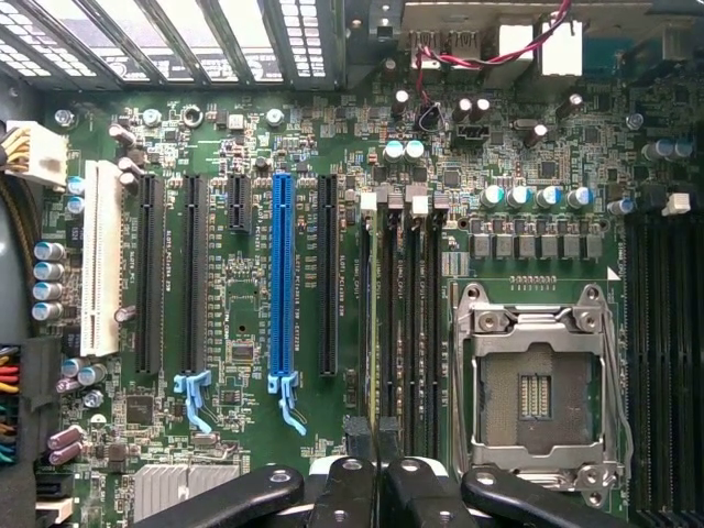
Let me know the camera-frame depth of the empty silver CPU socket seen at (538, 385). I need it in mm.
199 mm
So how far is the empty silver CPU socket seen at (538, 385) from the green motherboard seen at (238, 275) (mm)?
148 mm
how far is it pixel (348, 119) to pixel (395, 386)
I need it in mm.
127 mm
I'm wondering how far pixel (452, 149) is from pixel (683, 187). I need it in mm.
111 mm
